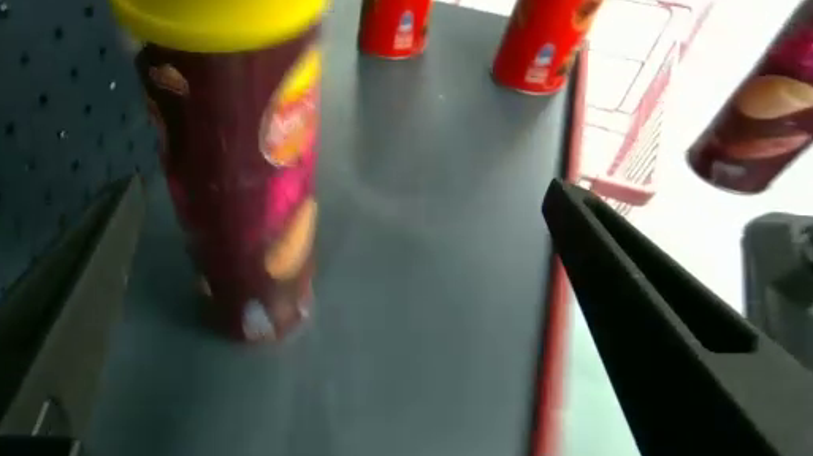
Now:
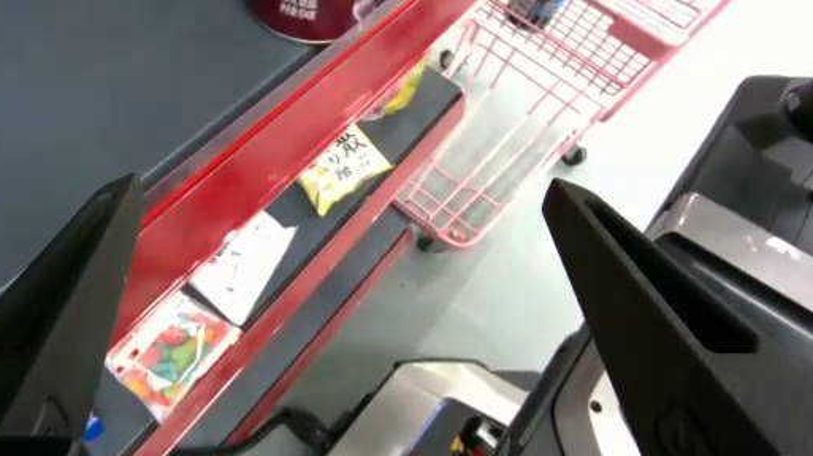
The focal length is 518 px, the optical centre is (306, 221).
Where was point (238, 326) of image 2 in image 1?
out of view
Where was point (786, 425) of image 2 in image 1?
on the gripper
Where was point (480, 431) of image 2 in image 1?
out of view
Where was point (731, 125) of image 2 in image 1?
[768, 284]
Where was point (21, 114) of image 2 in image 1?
out of view
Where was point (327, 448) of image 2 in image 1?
out of view
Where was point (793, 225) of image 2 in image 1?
out of view
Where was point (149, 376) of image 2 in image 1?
out of view
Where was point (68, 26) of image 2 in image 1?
out of view
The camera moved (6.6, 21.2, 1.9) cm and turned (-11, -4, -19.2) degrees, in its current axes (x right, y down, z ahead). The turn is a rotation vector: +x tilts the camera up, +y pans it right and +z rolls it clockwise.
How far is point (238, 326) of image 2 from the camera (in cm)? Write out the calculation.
Match in image 1: out of view, so can't triangulate
Depth ≈ 59.8 cm
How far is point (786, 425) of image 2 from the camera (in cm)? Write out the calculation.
Match in image 1: it moves with the camera, so can't triangulate
Depth ≈ 7.0 cm
